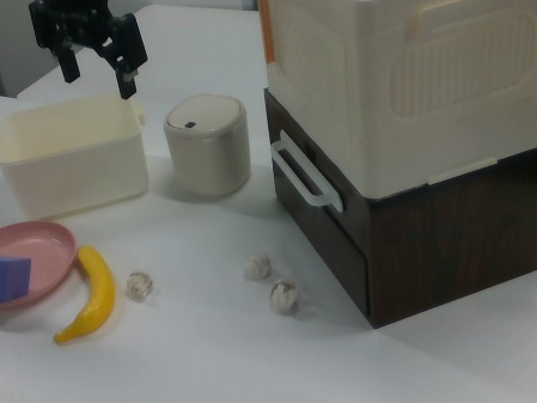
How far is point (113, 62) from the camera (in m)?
0.822
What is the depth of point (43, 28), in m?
0.859
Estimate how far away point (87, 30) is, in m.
0.809
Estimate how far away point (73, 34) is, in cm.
83.3
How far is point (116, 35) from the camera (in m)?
0.791
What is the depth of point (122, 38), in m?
0.789
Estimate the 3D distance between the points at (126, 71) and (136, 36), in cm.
4.4
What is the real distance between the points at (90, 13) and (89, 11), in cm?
0.3
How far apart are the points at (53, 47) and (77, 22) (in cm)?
6.7
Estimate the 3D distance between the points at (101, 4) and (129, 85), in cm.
9.9
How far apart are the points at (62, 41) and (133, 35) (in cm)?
9.7
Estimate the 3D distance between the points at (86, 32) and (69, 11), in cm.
3.5
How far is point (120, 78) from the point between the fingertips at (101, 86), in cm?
5.8
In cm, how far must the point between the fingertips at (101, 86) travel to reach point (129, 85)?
5.9
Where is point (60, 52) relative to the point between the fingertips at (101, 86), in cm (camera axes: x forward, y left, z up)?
-1.6, 4.6, 4.0
